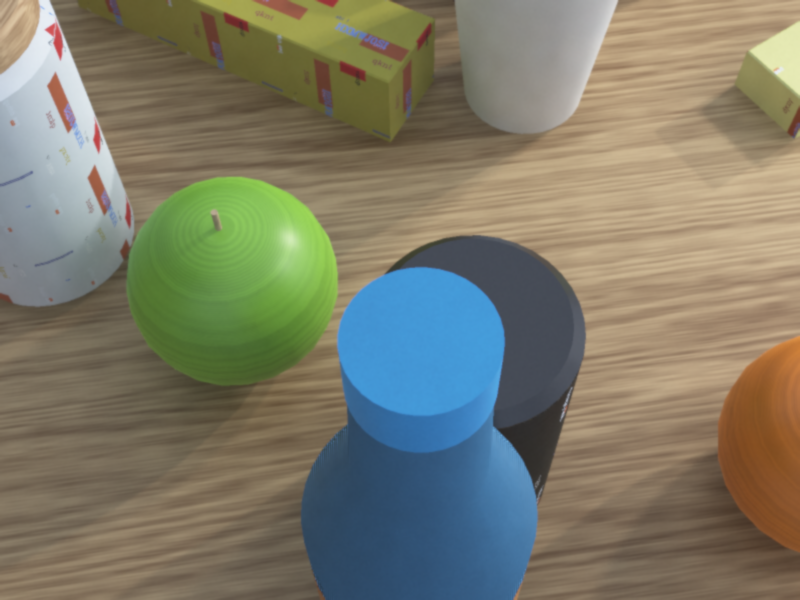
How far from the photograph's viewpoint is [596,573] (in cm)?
40.6

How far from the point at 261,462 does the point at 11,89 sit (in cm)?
16.8

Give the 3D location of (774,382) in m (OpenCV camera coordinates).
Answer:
(0.129, 0.028, 0.374)

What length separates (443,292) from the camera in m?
0.200

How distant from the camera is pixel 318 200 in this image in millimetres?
491

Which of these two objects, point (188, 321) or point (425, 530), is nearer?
point (425, 530)

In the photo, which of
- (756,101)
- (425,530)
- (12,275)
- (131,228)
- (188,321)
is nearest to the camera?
(425,530)

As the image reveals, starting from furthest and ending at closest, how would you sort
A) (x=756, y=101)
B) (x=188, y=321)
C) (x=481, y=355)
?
1. (x=756, y=101)
2. (x=188, y=321)
3. (x=481, y=355)

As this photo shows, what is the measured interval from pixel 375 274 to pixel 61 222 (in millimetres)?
132

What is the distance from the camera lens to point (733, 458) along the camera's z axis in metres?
0.381

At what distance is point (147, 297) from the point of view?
1.303 ft

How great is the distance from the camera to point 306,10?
49.2 centimetres

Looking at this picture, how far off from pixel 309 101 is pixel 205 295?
158 millimetres

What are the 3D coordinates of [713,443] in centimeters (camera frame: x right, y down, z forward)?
(12.4, 5.7, 43.1)

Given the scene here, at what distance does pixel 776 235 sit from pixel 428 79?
6.87 inches

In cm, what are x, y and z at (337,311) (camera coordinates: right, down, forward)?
(-2.7, 0.5, 46.3)

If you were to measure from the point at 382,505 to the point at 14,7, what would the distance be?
0.218 meters

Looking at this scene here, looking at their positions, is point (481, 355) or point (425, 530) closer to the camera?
point (481, 355)

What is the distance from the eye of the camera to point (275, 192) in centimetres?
41.4

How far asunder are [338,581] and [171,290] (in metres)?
0.162

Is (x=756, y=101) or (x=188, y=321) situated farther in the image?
(x=756, y=101)

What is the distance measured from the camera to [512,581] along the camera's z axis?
0.265 m

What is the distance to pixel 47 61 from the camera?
36.8cm
